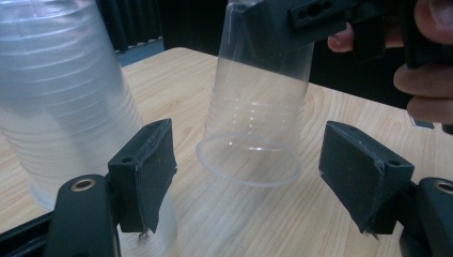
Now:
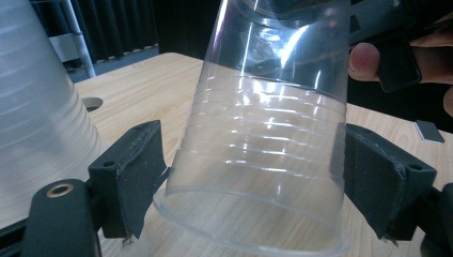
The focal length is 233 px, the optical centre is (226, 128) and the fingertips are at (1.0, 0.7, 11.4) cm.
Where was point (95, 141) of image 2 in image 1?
[139, 122]
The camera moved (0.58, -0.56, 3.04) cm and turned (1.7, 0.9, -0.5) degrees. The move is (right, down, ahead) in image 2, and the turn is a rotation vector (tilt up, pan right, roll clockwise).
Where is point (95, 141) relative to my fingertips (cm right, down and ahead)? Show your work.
Same point in image 1: (139, 122)
Lens distortion: small
Without the rotation = (139, 122) rotated by (-1.7, -0.9, 0.5) degrees = (135, 128)
Shift in x = 135 - 95 = 40 px
Pixels from centre = 135 - 226 = -91 px
Depth = (focal length × move right - pixels from centre × move ahead) / shift = (233 × 0.58 - (-91) × 3.04) / 40 = (135.14 - (-276.64)) / 40 = 411.78 / 40 = 10.3 cm
Right of the camera = (x - centre x) × depth / focal length = (95 - 226) × 10.3 / 233 = -5.8 cm
Down from the camera = (y - centre y) × depth / focal length = (141 - 128) × 10.3 / 233 = 0.6 cm
Offset = (right, down, depth) - fingertips = (-5.8, 0.6, 10.3) - (1.0, 0.7, 11.4) = (-6.8, -0.1, -1.1) cm
Would the fingertips close on that exact spot? no
